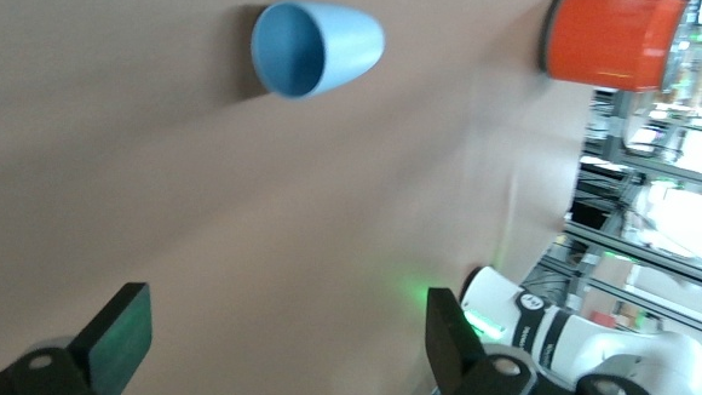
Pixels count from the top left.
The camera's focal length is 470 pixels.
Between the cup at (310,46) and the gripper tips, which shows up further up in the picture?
the cup at (310,46)
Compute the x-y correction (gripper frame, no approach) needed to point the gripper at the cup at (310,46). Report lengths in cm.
right by 0.3 / up by 11.6
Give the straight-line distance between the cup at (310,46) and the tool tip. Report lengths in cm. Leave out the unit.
26.6
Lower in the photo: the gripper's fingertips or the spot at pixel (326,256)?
the gripper's fingertips
